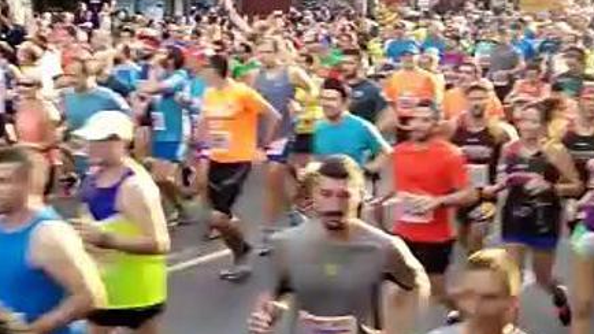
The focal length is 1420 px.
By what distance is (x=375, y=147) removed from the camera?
9998 millimetres

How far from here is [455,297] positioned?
177 inches

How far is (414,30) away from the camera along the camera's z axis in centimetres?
2515

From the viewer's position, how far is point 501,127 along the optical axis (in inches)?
406

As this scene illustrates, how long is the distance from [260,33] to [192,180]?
5.21 metres

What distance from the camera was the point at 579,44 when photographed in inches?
782

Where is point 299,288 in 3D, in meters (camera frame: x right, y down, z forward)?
(0.01, 0.47, 5.45)

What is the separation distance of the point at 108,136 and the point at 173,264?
5.08 m

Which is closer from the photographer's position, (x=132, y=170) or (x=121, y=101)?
(x=132, y=170)

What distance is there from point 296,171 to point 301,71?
1.70 meters

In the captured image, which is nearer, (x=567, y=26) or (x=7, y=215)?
(x=7, y=215)

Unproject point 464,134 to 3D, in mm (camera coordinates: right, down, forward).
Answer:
(1228, -237, 10452)

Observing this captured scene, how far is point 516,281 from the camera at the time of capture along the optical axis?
172 inches

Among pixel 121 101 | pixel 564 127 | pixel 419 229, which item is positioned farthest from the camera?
pixel 121 101

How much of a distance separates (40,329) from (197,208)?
8839 mm

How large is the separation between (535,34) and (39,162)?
2153 cm

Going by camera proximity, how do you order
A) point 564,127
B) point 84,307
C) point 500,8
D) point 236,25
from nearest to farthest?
point 84,307, point 564,127, point 236,25, point 500,8

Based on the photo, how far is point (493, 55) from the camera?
20.0 m

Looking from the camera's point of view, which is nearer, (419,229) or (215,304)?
(419,229)

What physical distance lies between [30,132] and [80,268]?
14.8ft

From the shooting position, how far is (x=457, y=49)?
21.6 meters

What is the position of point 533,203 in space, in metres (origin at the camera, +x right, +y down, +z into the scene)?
(1.47, 0.23, 8.93)

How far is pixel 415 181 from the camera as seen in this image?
324 inches
